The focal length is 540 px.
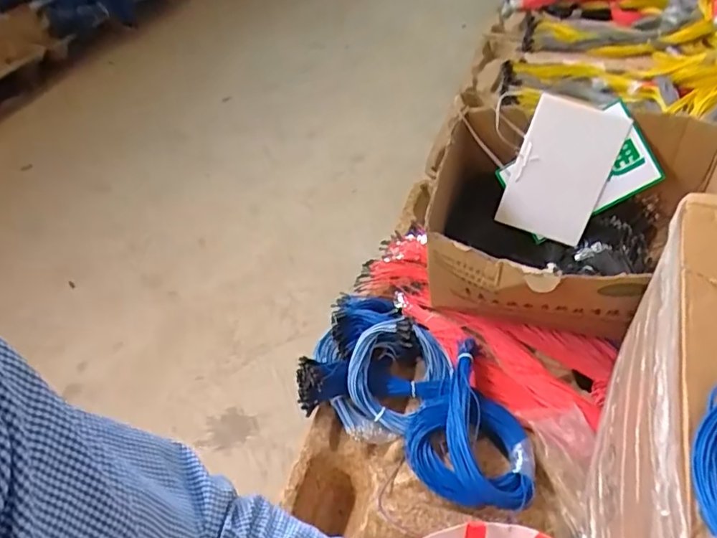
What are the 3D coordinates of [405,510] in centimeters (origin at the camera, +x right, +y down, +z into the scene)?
(8.2, 42.3, 94.6)

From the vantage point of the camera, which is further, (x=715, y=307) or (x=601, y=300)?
(x=601, y=300)

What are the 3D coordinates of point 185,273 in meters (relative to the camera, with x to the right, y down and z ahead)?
(-0.466, 0.013, 1.453)

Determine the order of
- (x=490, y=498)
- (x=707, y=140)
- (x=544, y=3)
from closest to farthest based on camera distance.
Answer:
(x=490, y=498)
(x=707, y=140)
(x=544, y=3)

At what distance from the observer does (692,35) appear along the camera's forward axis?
2.05 meters

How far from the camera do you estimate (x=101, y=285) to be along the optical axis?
5.040ft

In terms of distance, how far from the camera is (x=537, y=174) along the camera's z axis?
122.0 cm

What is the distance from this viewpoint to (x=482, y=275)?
3.362ft

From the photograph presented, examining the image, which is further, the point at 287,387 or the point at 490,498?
the point at 287,387

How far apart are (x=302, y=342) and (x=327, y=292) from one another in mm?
183

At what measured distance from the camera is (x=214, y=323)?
141.5cm

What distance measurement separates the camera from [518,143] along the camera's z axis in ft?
4.03

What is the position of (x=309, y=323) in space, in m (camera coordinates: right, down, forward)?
(-0.129, 0.144, 1.416)

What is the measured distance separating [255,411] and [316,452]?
240 mm

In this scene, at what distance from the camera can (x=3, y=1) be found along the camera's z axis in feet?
6.95

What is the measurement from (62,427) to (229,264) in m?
1.15

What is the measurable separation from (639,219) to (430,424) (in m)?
0.68

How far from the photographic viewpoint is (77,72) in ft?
5.97

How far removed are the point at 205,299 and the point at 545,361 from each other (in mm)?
869

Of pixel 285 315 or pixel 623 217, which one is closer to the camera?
pixel 623 217

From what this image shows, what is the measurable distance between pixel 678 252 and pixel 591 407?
1.471 ft

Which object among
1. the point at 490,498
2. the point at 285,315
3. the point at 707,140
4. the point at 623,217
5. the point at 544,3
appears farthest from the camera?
the point at 544,3

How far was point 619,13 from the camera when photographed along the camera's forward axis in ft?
7.70
